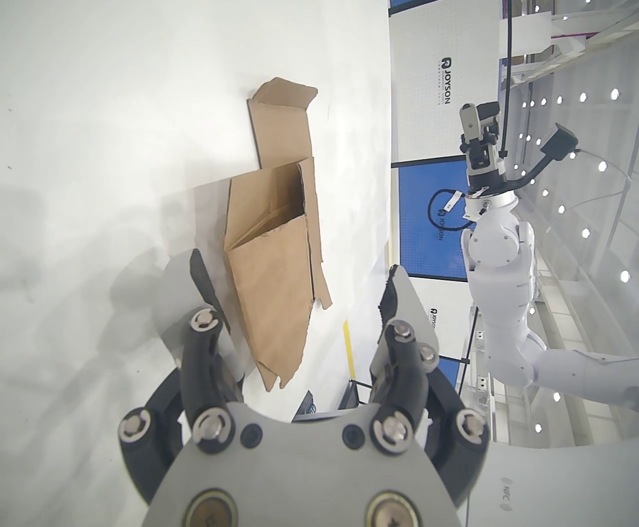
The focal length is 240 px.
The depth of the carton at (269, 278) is 0.158 m.
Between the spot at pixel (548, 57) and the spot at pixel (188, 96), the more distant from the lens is the spot at pixel (548, 57).
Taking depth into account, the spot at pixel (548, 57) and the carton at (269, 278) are 7.497 m apart.
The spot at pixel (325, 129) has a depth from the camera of 0.264 m.
